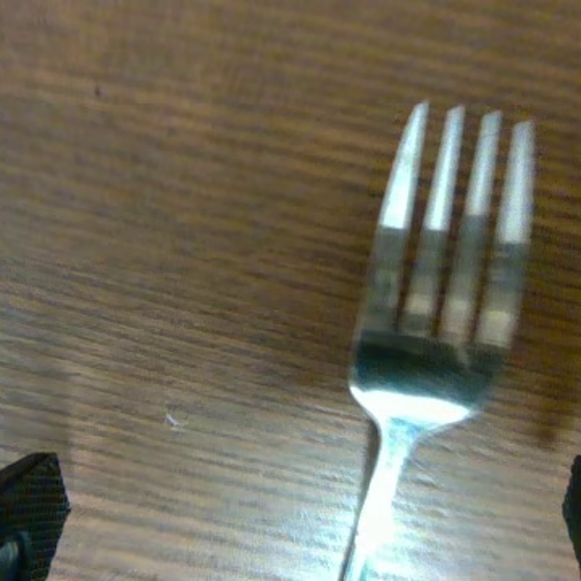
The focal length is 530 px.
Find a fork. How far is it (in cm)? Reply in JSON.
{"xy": [423, 368], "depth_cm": 10.1}
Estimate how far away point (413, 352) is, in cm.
10.1
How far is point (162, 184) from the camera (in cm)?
9.7
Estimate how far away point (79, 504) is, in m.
0.104
